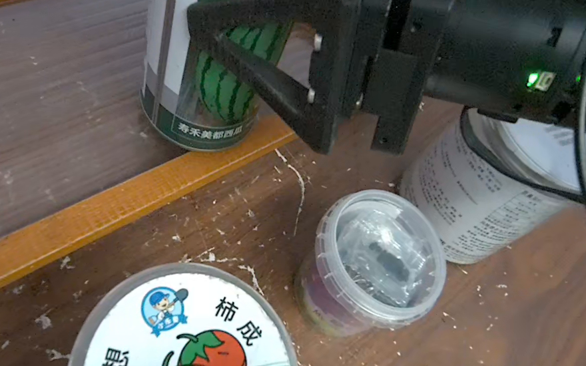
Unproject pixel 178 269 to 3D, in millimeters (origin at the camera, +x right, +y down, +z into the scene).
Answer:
(-44, 32, 166)

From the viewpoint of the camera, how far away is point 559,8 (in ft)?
0.55

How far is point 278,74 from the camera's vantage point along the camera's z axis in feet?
0.65

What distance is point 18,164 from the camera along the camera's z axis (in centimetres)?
24.8

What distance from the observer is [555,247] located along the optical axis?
0.38 metres

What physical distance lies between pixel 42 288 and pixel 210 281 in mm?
116

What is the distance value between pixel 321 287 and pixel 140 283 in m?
0.11

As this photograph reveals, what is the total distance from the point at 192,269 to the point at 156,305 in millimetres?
20

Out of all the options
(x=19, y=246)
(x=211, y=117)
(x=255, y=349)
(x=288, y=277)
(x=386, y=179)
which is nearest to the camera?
(x=255, y=349)

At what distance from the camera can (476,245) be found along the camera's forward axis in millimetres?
310

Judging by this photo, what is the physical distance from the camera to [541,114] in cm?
18.5

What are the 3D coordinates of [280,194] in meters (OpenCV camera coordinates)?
(-0.010, 0.009, 0.309)

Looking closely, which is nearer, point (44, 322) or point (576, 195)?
point (44, 322)

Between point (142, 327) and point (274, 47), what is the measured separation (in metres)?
0.14

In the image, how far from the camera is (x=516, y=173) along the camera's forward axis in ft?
0.86

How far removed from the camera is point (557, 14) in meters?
0.17

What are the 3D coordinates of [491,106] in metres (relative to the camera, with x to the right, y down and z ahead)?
(0.074, -0.026, 0.188)

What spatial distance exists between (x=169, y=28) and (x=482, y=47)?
131 mm

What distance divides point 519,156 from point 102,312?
0.735ft

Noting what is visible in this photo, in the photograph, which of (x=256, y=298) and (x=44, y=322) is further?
(x=44, y=322)

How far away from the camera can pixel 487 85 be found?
18.0cm

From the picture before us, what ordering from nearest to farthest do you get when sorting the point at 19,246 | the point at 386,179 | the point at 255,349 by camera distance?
the point at 255,349, the point at 19,246, the point at 386,179

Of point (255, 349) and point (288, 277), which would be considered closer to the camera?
point (255, 349)
